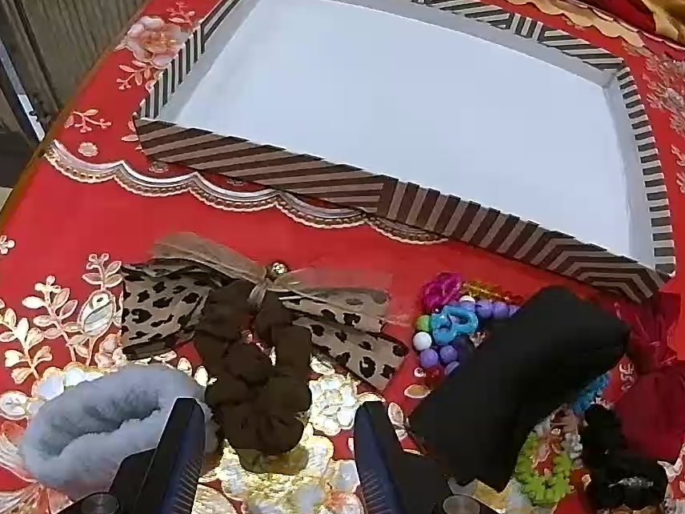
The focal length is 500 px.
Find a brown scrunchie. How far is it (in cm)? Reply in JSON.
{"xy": [258, 402], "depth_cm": 19.8}
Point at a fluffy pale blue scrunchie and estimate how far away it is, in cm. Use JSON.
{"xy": [84, 431], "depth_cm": 18.7}
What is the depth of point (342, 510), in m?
0.21
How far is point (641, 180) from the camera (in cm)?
27.1
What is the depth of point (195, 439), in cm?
11.4
